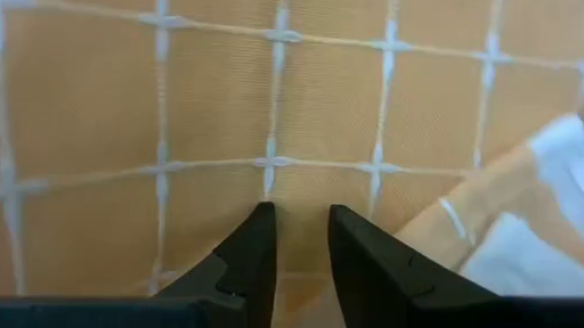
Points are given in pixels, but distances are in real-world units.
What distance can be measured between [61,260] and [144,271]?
0.073 ft

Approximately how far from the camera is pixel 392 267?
0.227ft

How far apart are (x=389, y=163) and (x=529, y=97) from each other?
0.171ft

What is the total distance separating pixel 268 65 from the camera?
103mm

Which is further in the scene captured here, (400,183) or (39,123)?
(400,183)

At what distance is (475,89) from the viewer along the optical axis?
0.121 meters

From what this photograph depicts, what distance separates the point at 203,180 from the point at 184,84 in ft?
0.090

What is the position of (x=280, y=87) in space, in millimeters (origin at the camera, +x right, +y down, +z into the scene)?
(-4, -22, 105)

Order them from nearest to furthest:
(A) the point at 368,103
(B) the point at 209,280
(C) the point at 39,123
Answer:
(B) the point at 209,280, (C) the point at 39,123, (A) the point at 368,103

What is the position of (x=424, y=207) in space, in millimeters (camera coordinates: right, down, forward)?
(43, 14, 124)

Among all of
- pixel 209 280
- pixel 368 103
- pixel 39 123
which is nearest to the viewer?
pixel 209 280

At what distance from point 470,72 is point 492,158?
0.030 metres

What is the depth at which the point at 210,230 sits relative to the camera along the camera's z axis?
10.9 centimetres

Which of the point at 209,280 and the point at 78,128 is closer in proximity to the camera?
the point at 209,280

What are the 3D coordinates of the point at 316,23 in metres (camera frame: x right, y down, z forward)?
(0.007, -0.040, 0.104)

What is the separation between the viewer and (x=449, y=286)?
6.3 cm

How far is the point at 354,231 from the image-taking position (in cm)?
8.6

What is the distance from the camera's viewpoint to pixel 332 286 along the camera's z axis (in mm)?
115

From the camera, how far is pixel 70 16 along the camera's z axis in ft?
0.276

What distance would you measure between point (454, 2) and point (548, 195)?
0.233 feet

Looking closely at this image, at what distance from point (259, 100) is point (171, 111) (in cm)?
2.4

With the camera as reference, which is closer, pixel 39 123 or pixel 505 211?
pixel 39 123

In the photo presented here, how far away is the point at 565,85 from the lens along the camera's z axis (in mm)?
124
